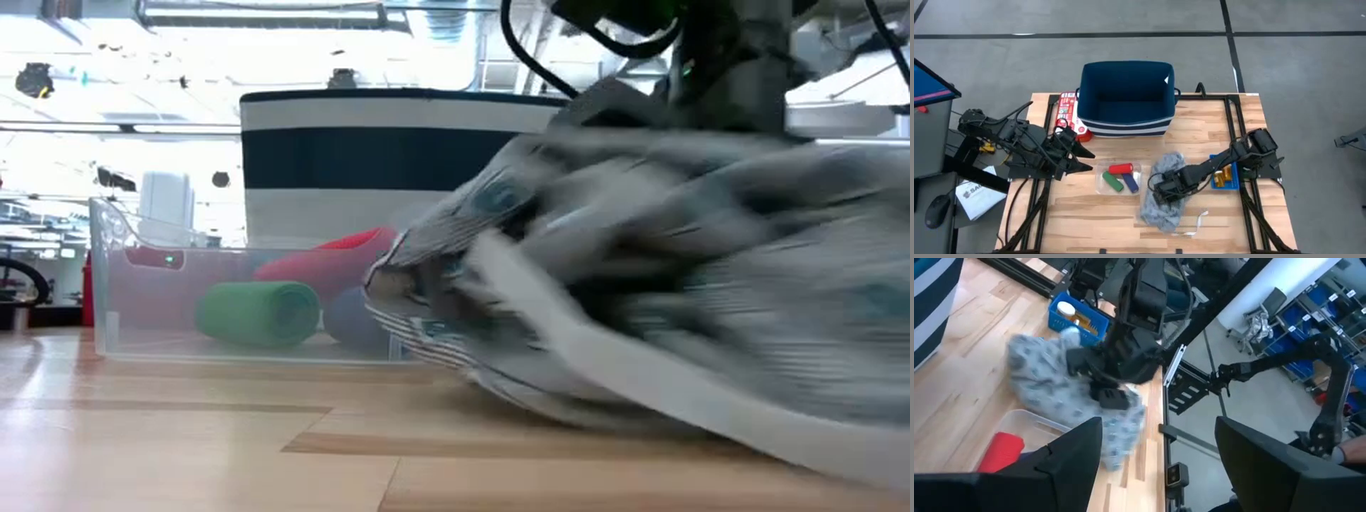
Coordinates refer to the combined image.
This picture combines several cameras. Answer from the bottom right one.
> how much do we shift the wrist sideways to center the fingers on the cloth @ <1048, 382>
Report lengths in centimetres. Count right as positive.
-17.9
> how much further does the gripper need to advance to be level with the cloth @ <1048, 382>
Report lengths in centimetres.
29.5
